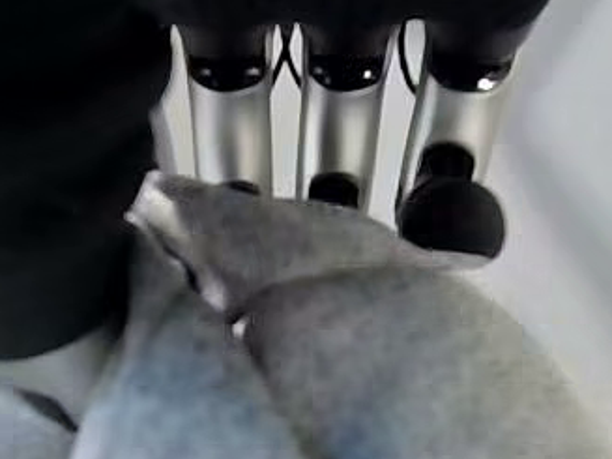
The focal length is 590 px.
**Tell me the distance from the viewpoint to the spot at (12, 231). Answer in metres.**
About 0.063 m from the camera.

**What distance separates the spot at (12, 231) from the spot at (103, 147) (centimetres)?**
Approximately 1.4 cm.

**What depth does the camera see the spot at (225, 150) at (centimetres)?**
About 13.8 cm from the camera.

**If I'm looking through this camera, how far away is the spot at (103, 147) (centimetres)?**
It's 6.2 cm away.

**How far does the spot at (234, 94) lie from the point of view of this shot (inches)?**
5.2 in.

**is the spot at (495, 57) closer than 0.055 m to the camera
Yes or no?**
no

